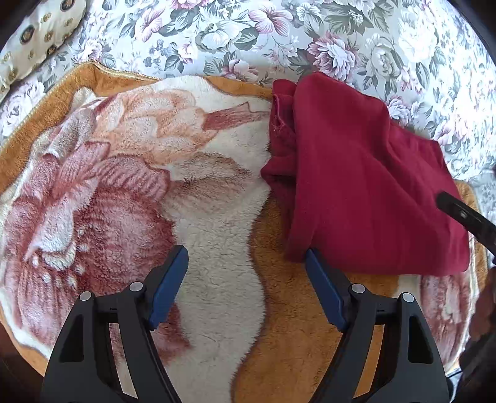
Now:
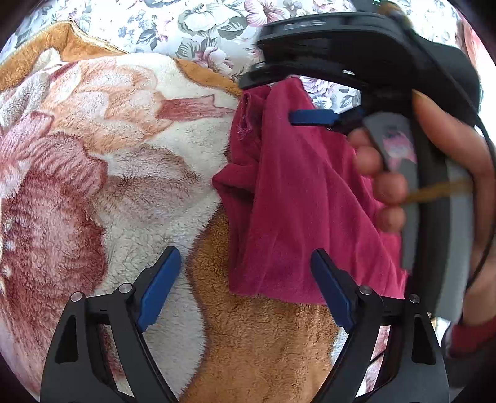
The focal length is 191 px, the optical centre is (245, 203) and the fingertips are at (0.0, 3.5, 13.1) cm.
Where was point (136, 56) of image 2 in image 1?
[169, 81]
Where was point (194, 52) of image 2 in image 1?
[219, 67]
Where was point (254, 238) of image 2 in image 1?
[299, 218]
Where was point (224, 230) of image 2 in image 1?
[276, 212]
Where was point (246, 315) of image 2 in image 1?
[301, 285]
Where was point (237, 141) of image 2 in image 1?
[275, 137]
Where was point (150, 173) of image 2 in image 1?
[208, 174]
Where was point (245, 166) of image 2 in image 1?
[286, 157]
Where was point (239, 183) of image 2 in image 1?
[283, 172]
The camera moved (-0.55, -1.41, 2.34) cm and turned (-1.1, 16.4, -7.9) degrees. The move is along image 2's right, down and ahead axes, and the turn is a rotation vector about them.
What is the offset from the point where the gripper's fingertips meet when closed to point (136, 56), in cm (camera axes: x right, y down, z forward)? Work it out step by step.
In image 1: (169, 81)
Lens distortion: too large to triangulate
Depth ≈ 15.1 cm
Right of the camera ≈ -13.2 cm
Down from the camera ≈ -17.7 cm
From the fingertips = (right, down, depth) - fingertips = (-13.2, -17.7, 15.1) - (0.0, 3.5, 13.1) = (-13.2, -21.2, 2.0) cm
Would closing now pinch that exact spot? no
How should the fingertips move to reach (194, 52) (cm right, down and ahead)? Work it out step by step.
In image 1: (219, 67)
Lens distortion: too large to triangulate
Depth ≈ 20.0 cm
Right of the camera ≈ -7.2 cm
Down from the camera ≈ -21.2 cm
From the fingertips = (right, down, depth) - fingertips = (-7.2, -21.2, 20.0) - (0.0, 3.5, 13.1) = (-7.2, -24.7, 6.9) cm
Would closing now pinch that exact spot? no
